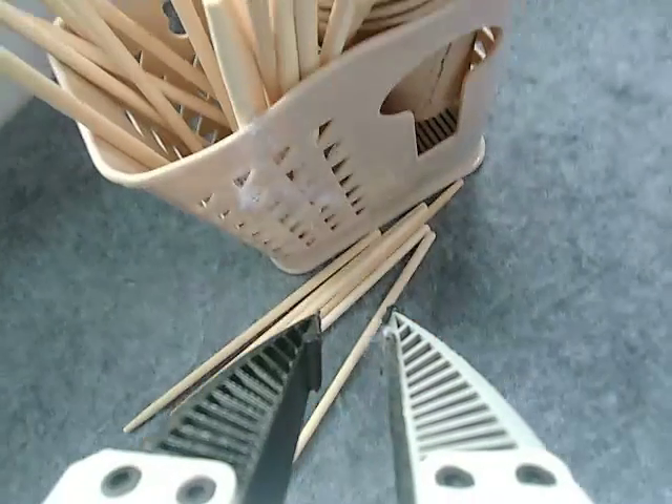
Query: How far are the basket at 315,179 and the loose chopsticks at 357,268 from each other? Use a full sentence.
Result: The direct distance between the basket at 315,179 and the loose chopsticks at 357,268 works out to 3.8in.
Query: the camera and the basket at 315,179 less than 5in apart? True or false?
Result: False.
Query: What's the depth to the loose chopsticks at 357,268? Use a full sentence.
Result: The distance between the lens and the loose chopsticks at 357,268 is 10.6in.
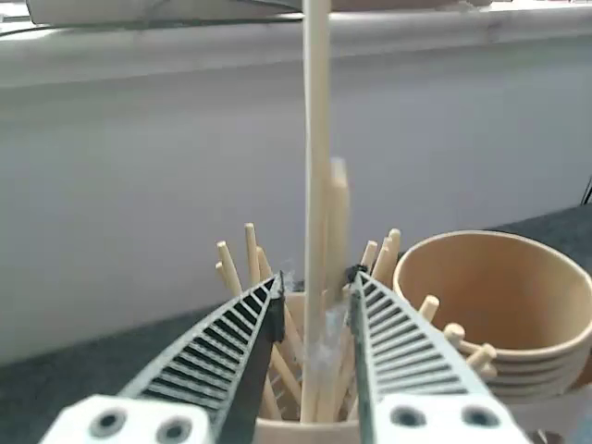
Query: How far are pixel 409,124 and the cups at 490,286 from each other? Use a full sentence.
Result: The direct distance between pixel 409,124 and the cups at 490,286 works out to 10.0in.
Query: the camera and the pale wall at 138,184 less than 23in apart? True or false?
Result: True.
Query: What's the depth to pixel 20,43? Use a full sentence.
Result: The distance between the lens and pixel 20,43 is 10.1in.
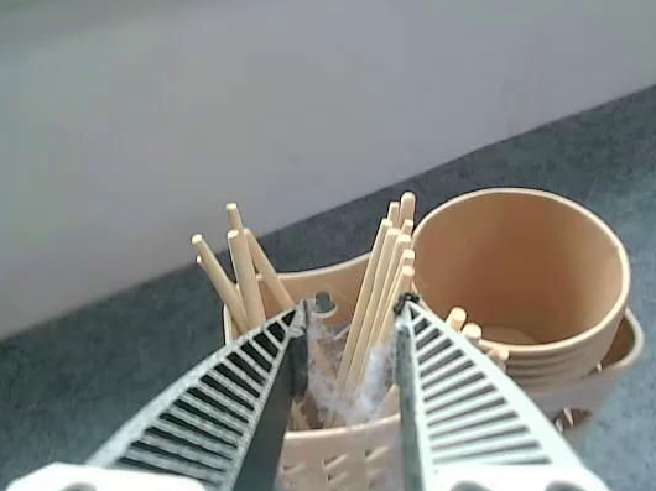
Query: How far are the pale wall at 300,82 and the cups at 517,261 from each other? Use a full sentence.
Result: The direct distance between the pale wall at 300,82 and the cups at 517,261 works out to 9.2in.
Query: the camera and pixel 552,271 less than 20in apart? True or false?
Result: True.
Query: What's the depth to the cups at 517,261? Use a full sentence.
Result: The distance between the lens and the cups at 517,261 is 9.4in.
